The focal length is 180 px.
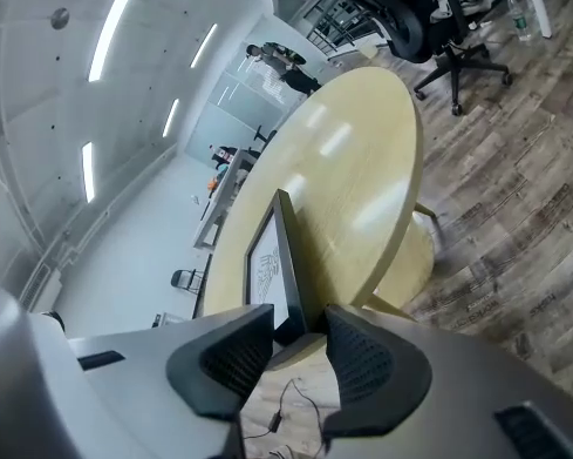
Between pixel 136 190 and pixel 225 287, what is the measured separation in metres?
5.757

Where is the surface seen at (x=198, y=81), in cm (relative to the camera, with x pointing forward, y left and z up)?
(415.1, 280.9, 450.8)

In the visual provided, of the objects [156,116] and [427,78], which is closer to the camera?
[427,78]

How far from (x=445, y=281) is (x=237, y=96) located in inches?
248.70

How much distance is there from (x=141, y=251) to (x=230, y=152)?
3269 mm

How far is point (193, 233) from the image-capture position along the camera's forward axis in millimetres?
4752

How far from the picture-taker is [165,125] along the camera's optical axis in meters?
4.131

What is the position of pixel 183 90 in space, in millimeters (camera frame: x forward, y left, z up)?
(4271, 3367, 4325)

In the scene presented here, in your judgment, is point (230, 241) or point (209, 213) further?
point (209, 213)

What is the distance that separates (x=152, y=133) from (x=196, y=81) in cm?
225.2

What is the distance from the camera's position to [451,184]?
0.610m

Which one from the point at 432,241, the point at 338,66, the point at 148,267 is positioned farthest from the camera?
the point at 148,267

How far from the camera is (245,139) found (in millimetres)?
5572

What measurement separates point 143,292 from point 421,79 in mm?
5375

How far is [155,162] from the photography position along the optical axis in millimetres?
4479

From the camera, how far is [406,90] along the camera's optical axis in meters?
0.122

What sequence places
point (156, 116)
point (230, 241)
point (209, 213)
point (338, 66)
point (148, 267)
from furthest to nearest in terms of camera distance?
point (156, 116)
point (148, 267)
point (338, 66)
point (209, 213)
point (230, 241)

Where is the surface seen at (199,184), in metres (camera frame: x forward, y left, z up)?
(5.788, 3.063, 1.533)

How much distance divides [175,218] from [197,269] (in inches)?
62.55

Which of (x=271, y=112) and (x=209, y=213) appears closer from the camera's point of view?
(x=209, y=213)

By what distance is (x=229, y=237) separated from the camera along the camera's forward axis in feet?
1.497

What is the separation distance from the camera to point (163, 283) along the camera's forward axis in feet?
11.660

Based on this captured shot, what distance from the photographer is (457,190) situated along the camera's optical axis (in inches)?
22.80
